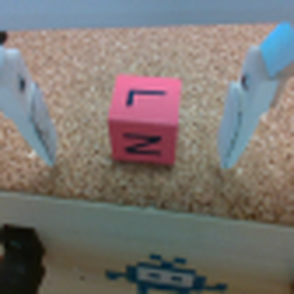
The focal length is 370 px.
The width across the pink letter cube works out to 33 millimeters.
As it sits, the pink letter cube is 37 millimeters tall.
